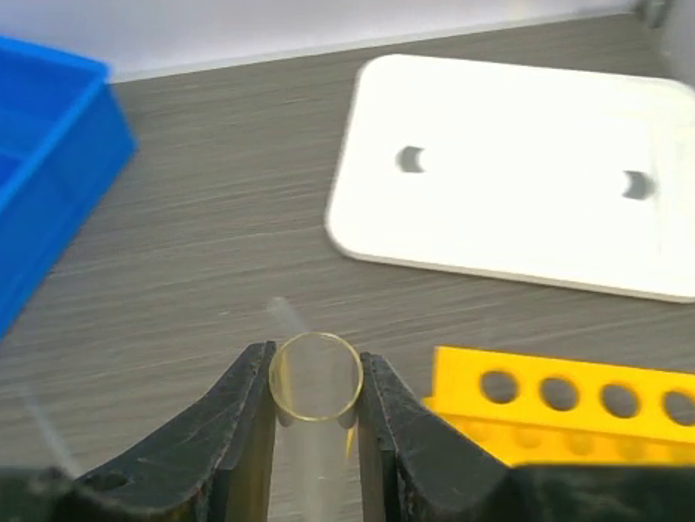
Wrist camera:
what depth is the spot at (423, 69) at
Answer: 60 centimetres
is the spot at (218, 367) further away than 30 centimetres from cam
Return a boolean.
Answer: true
I'd like the distance from the camera to the spot at (286, 20).
Answer: 62 centimetres
how far away is the spot at (455, 319) from the camera in this shot
Answer: 47 centimetres
I'd like to know the distance between the spot at (35, 301) and the spot at (286, 20).
Answer: 34 centimetres
distance from camera to the spot at (281, 232)?
Answer: 52 centimetres
distance camera the spot at (35, 301)
Answer: 49 centimetres
